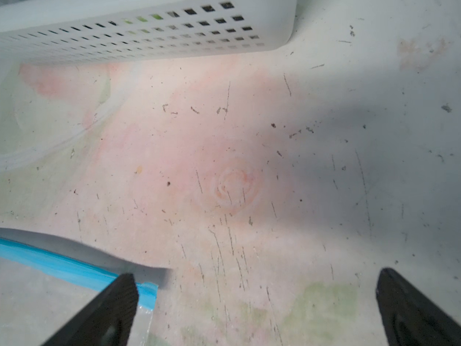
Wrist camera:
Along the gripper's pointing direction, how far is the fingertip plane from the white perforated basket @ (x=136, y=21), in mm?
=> Roughly 107 millimeters ahead of the tips.
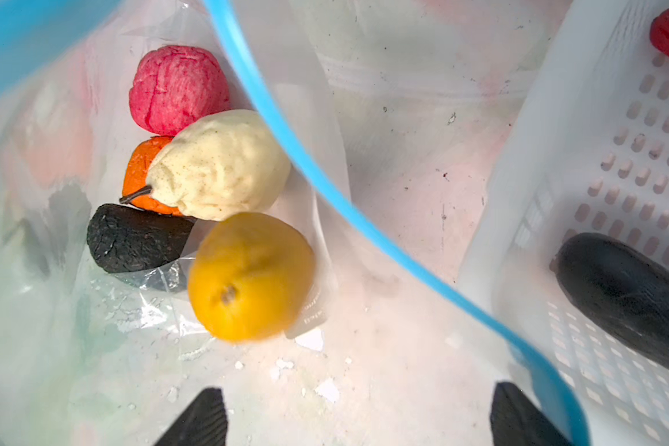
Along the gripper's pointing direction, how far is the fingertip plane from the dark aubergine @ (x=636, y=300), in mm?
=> Roughly 83 millimeters ahead of the tips.
